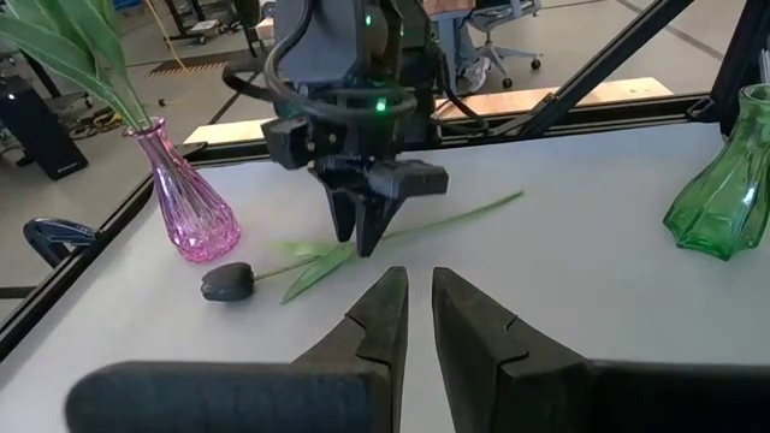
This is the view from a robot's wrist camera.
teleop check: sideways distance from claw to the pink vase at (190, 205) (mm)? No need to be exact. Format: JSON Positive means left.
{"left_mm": 205}
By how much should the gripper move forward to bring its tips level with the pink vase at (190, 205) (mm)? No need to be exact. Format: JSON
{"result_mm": 268}
